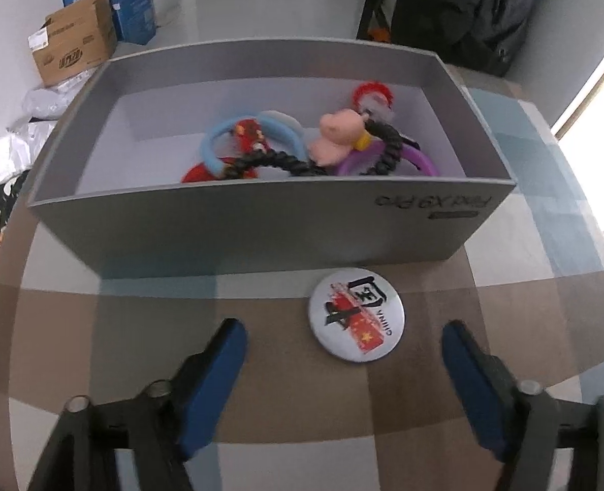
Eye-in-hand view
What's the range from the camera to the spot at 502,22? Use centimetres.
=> 28.0 centimetres from the camera.
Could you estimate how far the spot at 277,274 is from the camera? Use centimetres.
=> Close to 14.0 centimetres.
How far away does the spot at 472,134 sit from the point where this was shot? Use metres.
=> 0.117 metres.
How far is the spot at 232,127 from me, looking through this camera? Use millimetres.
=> About 165 millimetres.
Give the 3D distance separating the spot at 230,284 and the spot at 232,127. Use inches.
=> 3.4 inches
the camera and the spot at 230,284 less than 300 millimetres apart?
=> Yes.
